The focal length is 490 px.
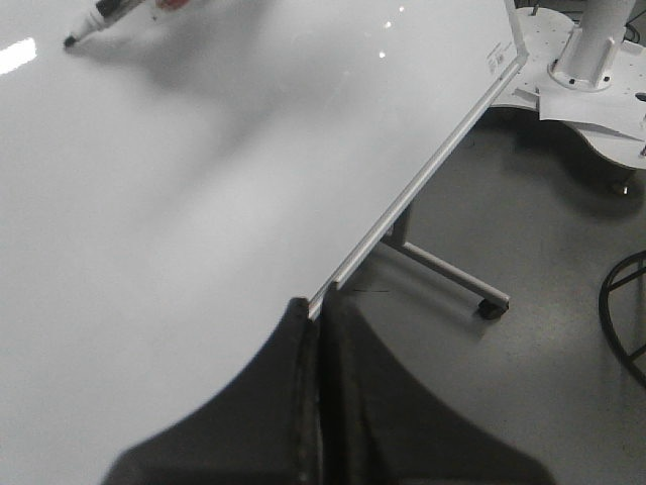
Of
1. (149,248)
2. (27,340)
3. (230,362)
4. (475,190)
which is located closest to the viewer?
(27,340)

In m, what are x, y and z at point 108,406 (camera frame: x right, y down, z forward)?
(-0.146, 0.126, 0.338)

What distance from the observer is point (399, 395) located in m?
0.079

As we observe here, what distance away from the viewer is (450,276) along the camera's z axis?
1.362 metres

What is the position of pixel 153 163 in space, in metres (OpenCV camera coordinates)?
(-0.119, -0.040, 0.349)

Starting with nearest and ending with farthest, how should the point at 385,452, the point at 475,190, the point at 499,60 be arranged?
the point at 385,452 < the point at 499,60 < the point at 475,190

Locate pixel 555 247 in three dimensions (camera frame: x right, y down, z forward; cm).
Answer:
(68.9, 8.0, 148.3)

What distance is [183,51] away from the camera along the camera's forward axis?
357mm

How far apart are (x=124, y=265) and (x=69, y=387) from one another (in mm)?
84

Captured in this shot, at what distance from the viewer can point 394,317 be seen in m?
1.330

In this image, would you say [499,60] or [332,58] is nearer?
[332,58]

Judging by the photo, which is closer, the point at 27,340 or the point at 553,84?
the point at 27,340

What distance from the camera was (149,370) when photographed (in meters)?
0.356

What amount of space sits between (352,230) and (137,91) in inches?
9.29

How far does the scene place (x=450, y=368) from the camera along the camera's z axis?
4.060ft

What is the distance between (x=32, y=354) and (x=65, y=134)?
0.446 feet

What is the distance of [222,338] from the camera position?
39.3cm

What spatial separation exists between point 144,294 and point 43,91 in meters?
0.145

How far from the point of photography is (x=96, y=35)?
320 millimetres

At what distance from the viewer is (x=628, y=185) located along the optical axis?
1.650m

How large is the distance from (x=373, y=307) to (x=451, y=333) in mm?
213

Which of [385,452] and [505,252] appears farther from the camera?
[505,252]

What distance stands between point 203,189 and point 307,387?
0.979 ft
